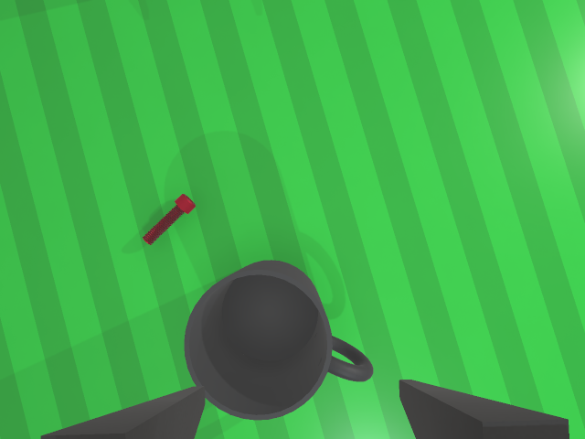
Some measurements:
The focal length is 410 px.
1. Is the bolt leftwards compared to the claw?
Yes.
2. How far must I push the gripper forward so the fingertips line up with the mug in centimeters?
20.6 cm.
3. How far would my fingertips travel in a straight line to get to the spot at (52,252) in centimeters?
30.0 cm.
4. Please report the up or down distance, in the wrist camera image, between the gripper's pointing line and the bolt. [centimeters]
Up by 6.3 cm.
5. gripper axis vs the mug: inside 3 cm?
No.
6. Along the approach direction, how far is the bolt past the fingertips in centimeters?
20.1 cm.
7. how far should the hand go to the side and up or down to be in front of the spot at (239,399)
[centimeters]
Left by 3.7 cm; down by 5.1 cm.
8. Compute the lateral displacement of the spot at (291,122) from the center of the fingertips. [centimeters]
Left by 0.6 cm.
